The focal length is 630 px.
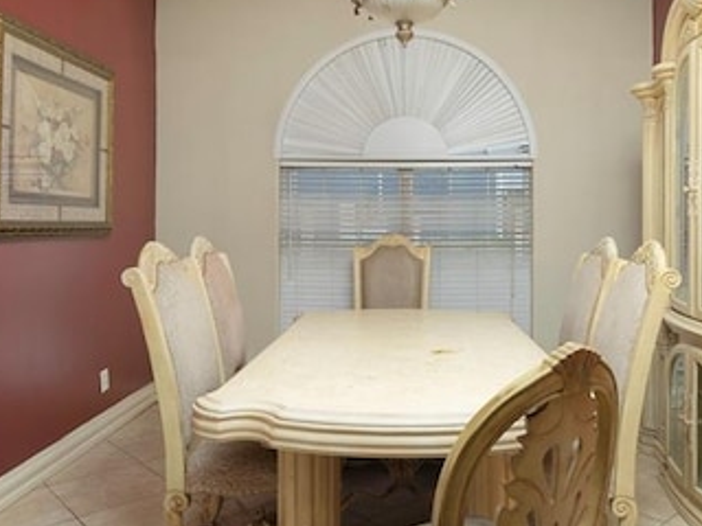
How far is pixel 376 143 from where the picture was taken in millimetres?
4009

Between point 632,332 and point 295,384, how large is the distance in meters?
1.00

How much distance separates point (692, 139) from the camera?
228cm

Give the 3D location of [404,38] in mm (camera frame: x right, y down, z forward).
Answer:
(200, -817, 2212)

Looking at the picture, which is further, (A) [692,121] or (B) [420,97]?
(B) [420,97]

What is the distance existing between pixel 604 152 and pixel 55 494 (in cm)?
347

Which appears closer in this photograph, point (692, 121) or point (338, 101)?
point (692, 121)

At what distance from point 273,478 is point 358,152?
253 centimetres

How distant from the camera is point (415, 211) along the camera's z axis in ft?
13.3

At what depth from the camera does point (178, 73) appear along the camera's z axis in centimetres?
411

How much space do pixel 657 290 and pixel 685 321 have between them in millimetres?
726

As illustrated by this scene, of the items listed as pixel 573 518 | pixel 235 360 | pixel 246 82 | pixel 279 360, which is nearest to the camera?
pixel 573 518

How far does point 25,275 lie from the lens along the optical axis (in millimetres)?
2847

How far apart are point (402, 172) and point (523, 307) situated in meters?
1.18

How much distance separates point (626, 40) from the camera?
3.80 meters

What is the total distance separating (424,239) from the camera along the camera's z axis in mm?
4084

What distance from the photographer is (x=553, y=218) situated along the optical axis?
3921mm

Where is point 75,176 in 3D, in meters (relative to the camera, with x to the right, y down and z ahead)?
(-1.32, -0.43, 3.15)

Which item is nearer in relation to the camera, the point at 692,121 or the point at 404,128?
the point at 692,121

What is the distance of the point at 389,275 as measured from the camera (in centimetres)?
361

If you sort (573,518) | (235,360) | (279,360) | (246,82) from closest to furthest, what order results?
1. (573,518)
2. (279,360)
3. (235,360)
4. (246,82)

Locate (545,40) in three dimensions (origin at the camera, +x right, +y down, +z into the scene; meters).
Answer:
(1.26, -1.44, 3.86)

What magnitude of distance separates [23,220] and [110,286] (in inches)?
35.5
